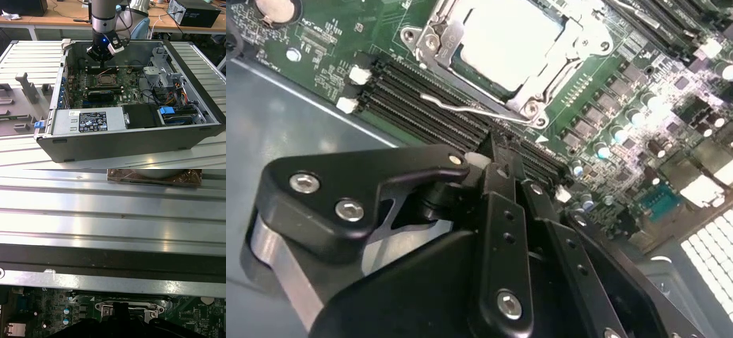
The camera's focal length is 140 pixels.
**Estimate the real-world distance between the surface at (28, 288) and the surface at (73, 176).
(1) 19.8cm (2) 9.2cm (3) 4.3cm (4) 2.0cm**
1

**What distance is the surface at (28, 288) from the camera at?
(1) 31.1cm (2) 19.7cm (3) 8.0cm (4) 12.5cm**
2

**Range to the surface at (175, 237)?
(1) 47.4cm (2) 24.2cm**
2

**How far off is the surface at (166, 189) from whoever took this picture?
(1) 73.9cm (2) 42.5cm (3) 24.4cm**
3

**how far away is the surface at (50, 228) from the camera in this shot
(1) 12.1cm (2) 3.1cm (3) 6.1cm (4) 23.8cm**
4

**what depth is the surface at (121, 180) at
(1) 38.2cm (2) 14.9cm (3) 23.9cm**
3

